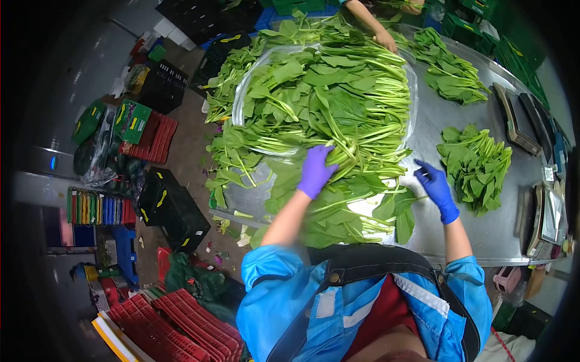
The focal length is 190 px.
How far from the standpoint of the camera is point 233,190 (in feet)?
2.253

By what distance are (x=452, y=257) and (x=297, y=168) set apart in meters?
0.494

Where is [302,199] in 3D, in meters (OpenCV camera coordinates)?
(0.010, 0.014, 0.430)

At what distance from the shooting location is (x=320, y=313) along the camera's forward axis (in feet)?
0.633

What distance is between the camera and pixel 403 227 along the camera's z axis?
1.638 ft

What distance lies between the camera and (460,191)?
0.434m

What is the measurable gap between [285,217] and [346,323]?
0.909 feet

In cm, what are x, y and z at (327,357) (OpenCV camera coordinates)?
(3.1, 17.6, 14.0)

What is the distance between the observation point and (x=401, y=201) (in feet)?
1.668

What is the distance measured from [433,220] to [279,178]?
525 millimetres

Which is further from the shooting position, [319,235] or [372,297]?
[319,235]

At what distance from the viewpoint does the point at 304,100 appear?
0.482 metres

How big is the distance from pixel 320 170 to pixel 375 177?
0.183 meters

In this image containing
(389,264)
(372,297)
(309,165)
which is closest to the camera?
(372,297)

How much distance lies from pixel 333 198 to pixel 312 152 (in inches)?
6.11

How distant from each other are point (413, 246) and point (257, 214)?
54.2 centimetres

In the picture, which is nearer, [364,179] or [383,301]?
[383,301]

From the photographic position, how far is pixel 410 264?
0.810 ft

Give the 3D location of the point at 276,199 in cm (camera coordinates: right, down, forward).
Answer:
(-7.3, 2.2, 62.0)

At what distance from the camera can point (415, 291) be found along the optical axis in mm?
183

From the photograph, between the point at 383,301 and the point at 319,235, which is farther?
the point at 319,235

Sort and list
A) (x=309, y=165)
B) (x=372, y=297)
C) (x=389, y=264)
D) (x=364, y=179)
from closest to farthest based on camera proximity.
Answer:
(x=372, y=297), (x=389, y=264), (x=309, y=165), (x=364, y=179)

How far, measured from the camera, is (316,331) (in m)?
0.171
